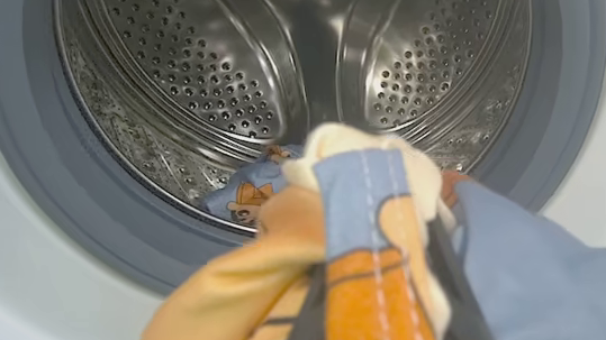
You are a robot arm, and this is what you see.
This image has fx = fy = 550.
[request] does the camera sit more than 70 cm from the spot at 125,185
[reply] No.
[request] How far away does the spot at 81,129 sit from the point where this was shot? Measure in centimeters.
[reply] 34.9 cm.
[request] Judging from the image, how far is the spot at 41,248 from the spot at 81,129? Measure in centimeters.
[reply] 7.0 cm.
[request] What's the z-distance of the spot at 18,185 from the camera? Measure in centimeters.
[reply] 31.2 cm.
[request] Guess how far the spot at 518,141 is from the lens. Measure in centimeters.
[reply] 32.5 cm.
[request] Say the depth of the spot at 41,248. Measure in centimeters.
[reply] 33.1 cm.
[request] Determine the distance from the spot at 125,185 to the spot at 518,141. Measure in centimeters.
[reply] 24.7 cm.
